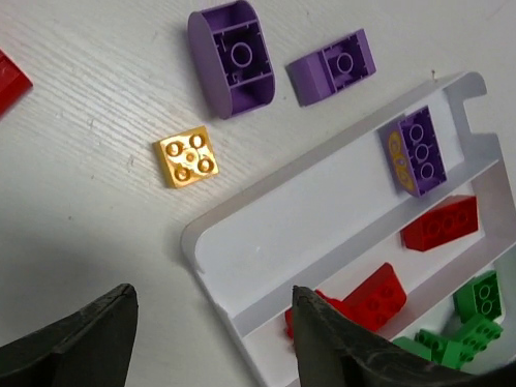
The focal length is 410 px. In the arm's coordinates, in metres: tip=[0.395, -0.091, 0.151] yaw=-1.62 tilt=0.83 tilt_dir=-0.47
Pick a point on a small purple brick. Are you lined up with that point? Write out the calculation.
Small purple brick: at (326, 71)
Going straight down, the gripper lands at: (138, 247)
Error right in the picture ≈ 0.125 m
Error up in the picture ≈ 0.119 m
Picture right, in the arm's axes = (cos(yaw), sin(yaw)) = (cos(-1.62), sin(-1.62)) = (-0.049, -0.999)
Picture up, in the arm's axes = (-sin(yaw), cos(yaw)) = (0.999, -0.049)
Move = error right × picture right + error up × picture up = 0.125 × (-0.049, -0.999) + 0.119 × (0.999, -0.049) = (0.113, -0.131) m
Target = tip + move = (0.395, -0.091) + (0.113, -0.131) = (0.508, -0.222) m
Length of the move = √(0.113² + (-0.131)²) = 0.173 m
Lined up (within 0.02 m)? 0.173 ≥ 0.02, so no
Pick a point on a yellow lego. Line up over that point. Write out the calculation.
Yellow lego: at (186, 156)
Going straight down, the gripper lands at: (138, 247)
Error right in the picture ≈ 0.027 m
Error up in the picture ≈ 0.059 m
Picture right, in the arm's axes = (cos(yaw), sin(yaw)) = (cos(-1.62), sin(-1.62)) = (-0.049, -0.999)
Picture up, in the arm's axes = (-sin(yaw), cos(yaw)) = (0.999, -0.049)
Move = error right × picture right + error up × picture up = 0.027 × (-0.049, -0.999) + 0.059 × (0.999, -0.049) = (0.058, -0.030) m
Target = tip + move = (0.395, -0.091) + (0.058, -0.030) = (0.453, -0.121) m
Length of the move = √(0.058² + (-0.030)²) = 0.065 m
Lined up already (within 0.02 m)? 0.065 ≥ 0.02, so no
